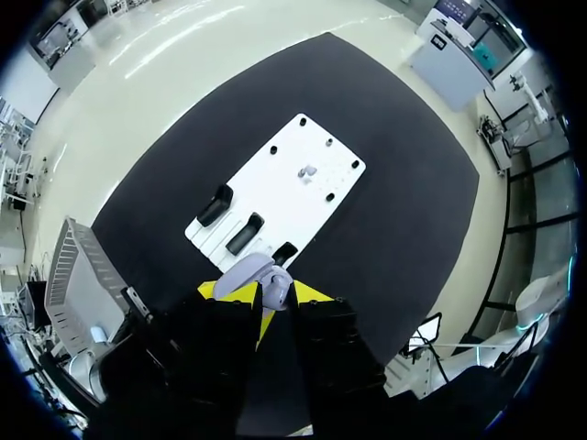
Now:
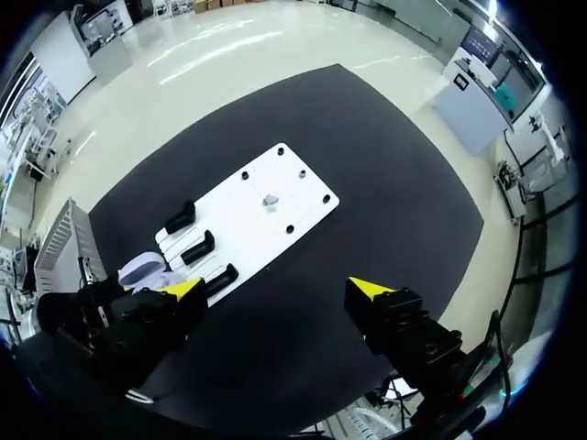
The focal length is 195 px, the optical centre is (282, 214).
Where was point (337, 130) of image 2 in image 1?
[347, 97]
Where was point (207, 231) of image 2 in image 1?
[255, 214]
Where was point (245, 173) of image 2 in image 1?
[273, 147]
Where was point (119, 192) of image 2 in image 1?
[124, 195]
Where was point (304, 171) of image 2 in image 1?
[330, 140]
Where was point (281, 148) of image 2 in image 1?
[302, 118]
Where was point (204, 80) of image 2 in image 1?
[193, 59]
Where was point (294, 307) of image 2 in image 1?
[346, 271]
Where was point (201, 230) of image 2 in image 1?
[240, 214]
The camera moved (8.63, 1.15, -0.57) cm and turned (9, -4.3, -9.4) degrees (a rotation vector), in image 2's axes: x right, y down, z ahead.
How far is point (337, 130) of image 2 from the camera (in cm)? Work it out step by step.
Same point in image 1: (347, 97)
Lens distortion: too large to triangulate
Estimated depth ≈ 38.1 cm
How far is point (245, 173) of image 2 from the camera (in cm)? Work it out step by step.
Same point in image 1: (273, 147)
Lens distortion: small
Without the rotation = (273, 147) rotated by (-9, 4.3, 9.4) degrees = (296, 180)
Shift in x = 296 - 245 = 51 px
Pixels from centre = 296 - 282 = 14 px
Depth = (focal length × move right - pixels from centre × move ahead) / shift = (195 × 8.63 - 14 × (-0.57)) / 51 = (1682.85 - (-7.98)) / 51 = 1690.83 / 51 = 33.2 cm
